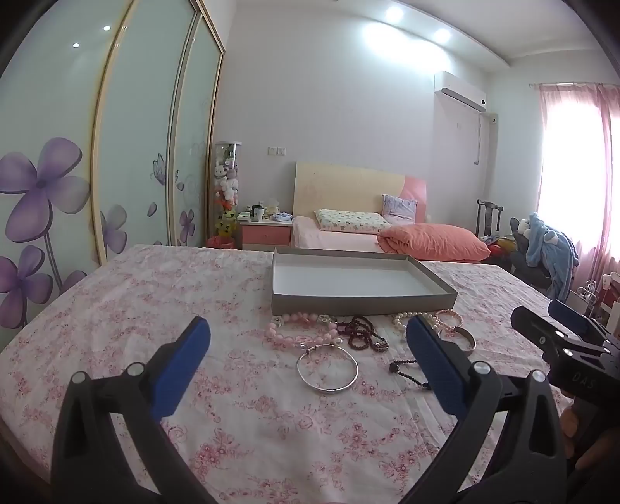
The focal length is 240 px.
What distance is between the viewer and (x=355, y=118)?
7.132 feet

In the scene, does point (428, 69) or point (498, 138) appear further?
point (498, 138)

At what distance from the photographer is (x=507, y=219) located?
220.0cm

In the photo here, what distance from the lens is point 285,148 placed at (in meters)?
2.21

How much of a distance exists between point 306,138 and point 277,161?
372mm

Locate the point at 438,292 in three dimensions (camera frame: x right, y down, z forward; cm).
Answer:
(25.9, 7.8, 42.4)

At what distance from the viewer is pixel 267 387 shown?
0.692 feet

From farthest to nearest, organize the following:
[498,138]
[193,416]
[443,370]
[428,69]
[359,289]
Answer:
[498,138] > [428,69] > [359,289] > [193,416] > [443,370]

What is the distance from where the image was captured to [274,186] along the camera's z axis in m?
2.32

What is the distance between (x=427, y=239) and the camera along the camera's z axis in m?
1.33

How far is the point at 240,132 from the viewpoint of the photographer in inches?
82.48

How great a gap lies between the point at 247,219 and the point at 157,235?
2.982ft

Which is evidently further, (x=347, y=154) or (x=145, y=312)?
(x=347, y=154)

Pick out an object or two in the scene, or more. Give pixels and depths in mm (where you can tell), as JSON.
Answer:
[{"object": "dark red bead string", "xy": [362, 333]}, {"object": "thin silver bangle", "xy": [327, 368]}, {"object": "floral tablecloth", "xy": [154, 310], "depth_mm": 295}, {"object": "pink bead bracelet", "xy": [298, 330]}, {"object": "empty grey tray", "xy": [360, 300], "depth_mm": 340}]

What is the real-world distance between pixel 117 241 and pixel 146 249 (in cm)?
59.8

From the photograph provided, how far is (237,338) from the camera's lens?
27.6 centimetres

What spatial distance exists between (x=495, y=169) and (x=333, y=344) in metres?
3.47

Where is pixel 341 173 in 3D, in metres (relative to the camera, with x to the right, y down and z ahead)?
(0.330, -0.804, 2.292)
